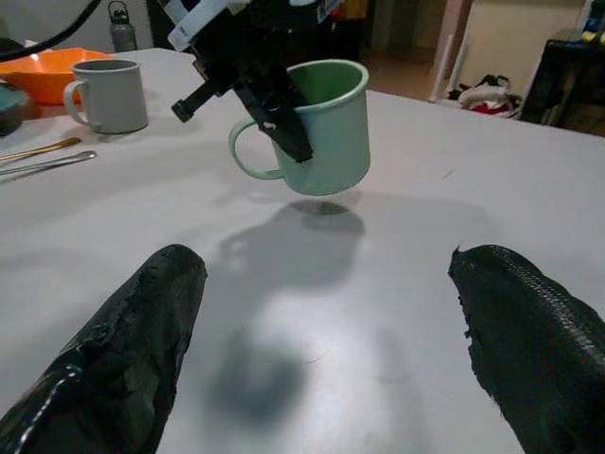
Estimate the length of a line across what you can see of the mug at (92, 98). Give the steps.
Real span ≈ 9.3 cm
Endpoints: (63, 101), (142, 93)
Span in the image = √((142 - 63)² + (101 - 93)²) = 79 px
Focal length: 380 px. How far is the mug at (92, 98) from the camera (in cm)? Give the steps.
Depth = focal length × real span / span in the image = 380 × 9.3 / 79 = 44.7 cm
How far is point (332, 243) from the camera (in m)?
0.322
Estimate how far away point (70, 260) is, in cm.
29.6
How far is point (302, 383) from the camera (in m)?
0.216
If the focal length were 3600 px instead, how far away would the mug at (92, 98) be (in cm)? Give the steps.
Depth = focal length × real span / span in the image = 3600 × 9.3 / 79 = 423.8 cm
